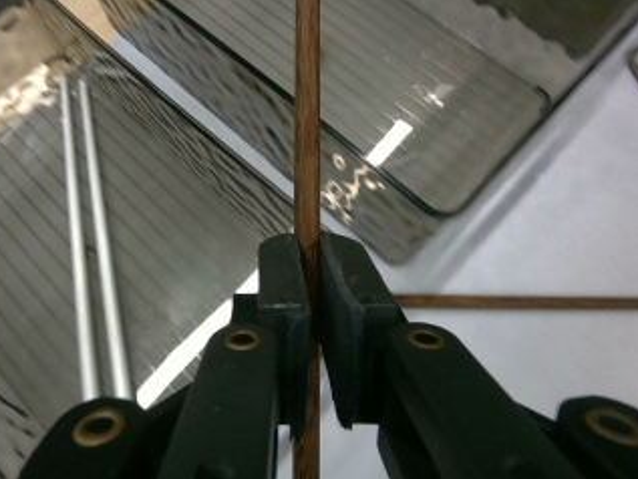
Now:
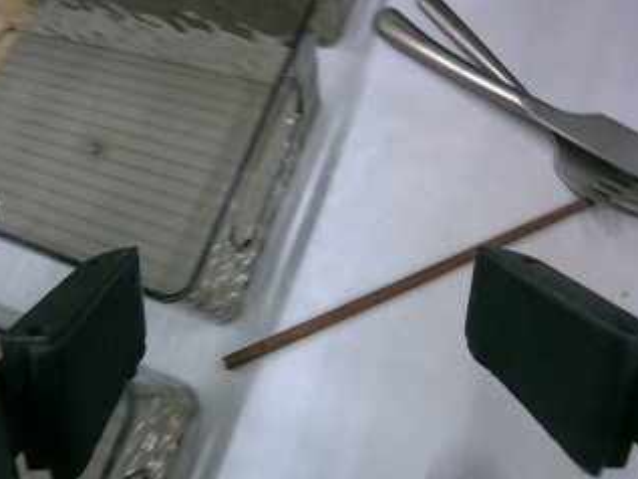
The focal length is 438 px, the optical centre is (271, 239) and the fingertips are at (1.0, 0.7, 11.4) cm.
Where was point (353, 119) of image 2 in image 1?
[575, 135]
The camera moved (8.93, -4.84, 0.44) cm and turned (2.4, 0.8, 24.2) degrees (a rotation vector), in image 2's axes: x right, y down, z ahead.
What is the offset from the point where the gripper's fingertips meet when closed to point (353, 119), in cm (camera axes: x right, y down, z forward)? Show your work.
In image 1: (575, 135)
Lens distortion: small
Corrected for the turn = (575, 135) rotated by (-2.4, -0.8, -24.2) degrees = (498, 43)
Shift in x = 498 - 353 = 145 px
Pixels from centre = 498 - 271 = 227 px
Depth = (focal length · move right - pixels from centre · move ahead) / shift = (438 · 8.93 - 227 · 0.44) / 145 = (3911.34 - 99.88) / 145 = 3811.46 / 145 = 26.3 cm
Right of the camera = (x - centre x) · depth / focal length = (353 - 271) · 26.3 / 438 = 4.9 cm
Down from the camera = (y - centre y) · depth / focal length = (119 - 239) · 26.3 / 438 = -7.2 cm
From the fingertips = (right, down, depth) - fingertips = (4.9, -7.2, 26.3) - (1.0, 0.7, 11.4) = (3.9, -7.9, 14.9) cm
Would closing now pinch that exact spot? no
